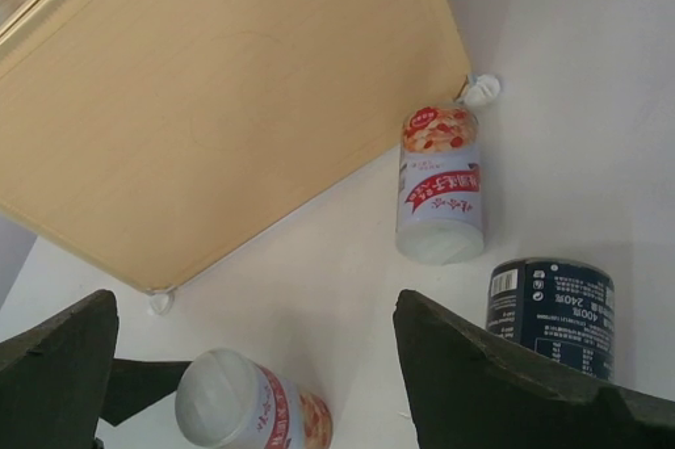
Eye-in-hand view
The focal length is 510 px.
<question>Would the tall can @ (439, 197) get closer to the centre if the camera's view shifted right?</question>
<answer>yes</answer>
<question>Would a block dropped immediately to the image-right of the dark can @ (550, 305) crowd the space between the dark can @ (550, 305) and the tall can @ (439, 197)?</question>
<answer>no</answer>
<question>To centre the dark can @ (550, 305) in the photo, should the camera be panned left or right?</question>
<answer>right</answer>
